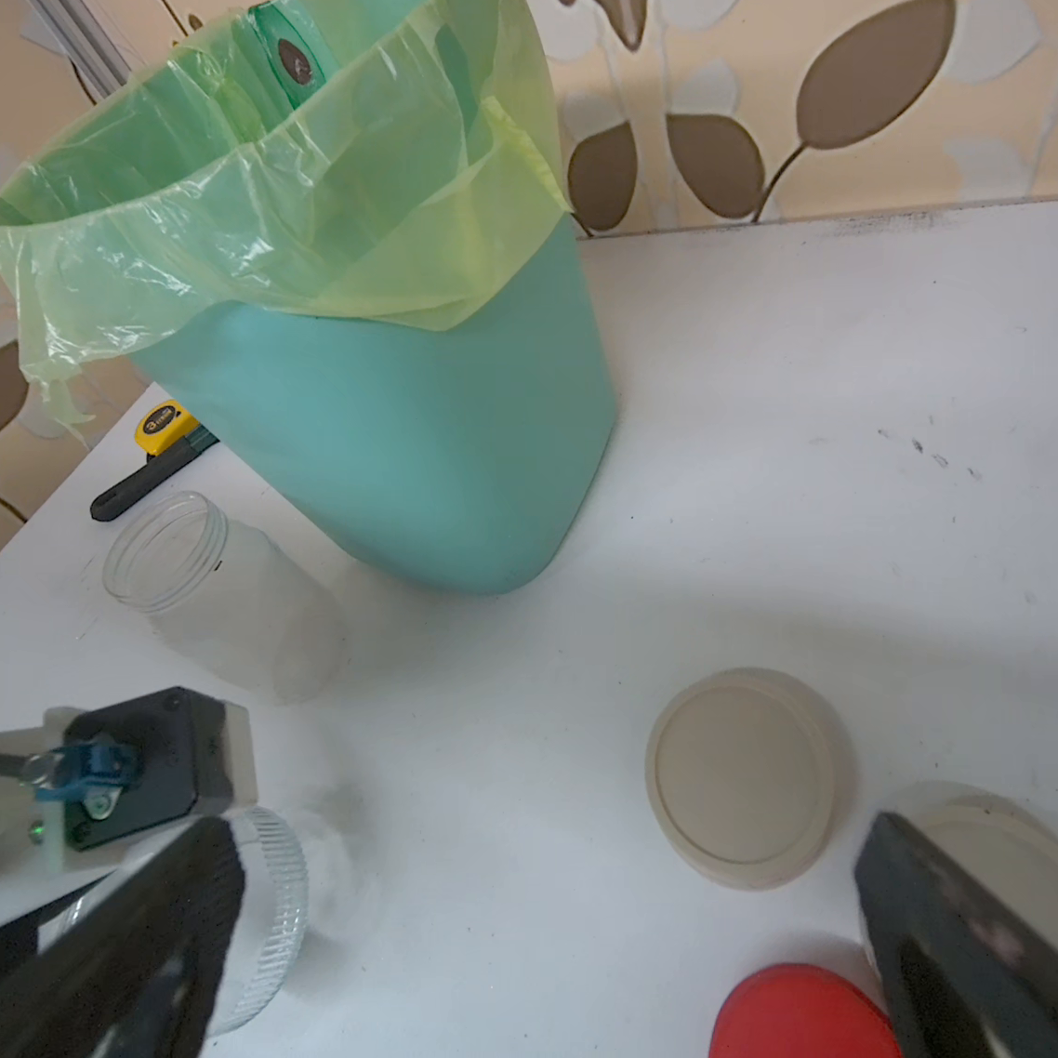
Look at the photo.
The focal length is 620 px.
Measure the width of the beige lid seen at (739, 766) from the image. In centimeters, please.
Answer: 8.0 cm
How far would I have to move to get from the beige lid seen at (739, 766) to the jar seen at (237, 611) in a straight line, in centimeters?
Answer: 26.2 cm
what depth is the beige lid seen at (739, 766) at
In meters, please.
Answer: 0.278 m
